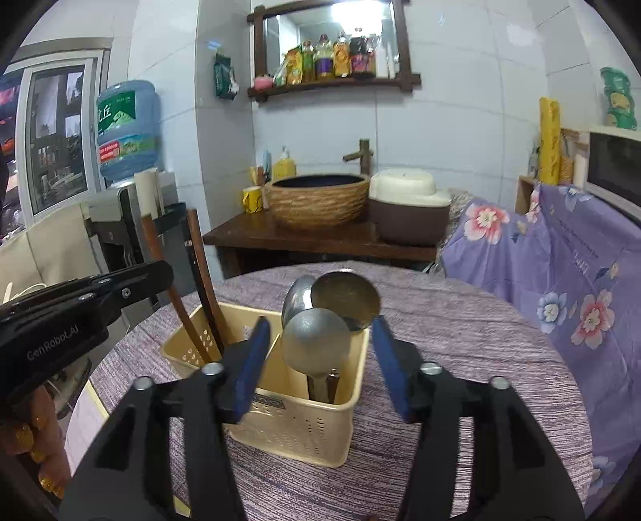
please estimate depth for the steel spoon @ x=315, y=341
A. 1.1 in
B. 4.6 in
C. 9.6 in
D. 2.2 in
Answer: B. 4.6 in
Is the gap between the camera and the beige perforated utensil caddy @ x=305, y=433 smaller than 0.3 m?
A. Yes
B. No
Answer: A. Yes
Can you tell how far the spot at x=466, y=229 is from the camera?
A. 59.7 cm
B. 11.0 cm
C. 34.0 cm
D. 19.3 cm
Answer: A. 59.7 cm
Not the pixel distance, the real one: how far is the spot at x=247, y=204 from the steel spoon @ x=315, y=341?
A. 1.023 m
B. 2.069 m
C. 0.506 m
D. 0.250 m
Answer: A. 1.023 m
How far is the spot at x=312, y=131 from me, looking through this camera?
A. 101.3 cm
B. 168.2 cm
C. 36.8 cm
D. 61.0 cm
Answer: A. 101.3 cm
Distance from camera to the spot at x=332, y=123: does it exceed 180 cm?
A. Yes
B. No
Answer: B. No
